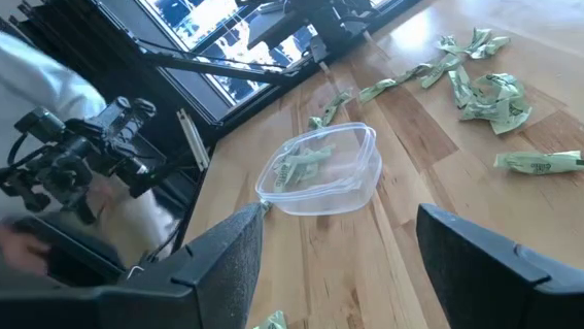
I need the approach-axis distance from the fingertips to the container at 333,190. In m, please. Reply in plain English. Answer: Only counting the approach direction, the container at 333,190 is forward of the fingertip plane by 0.192 m.
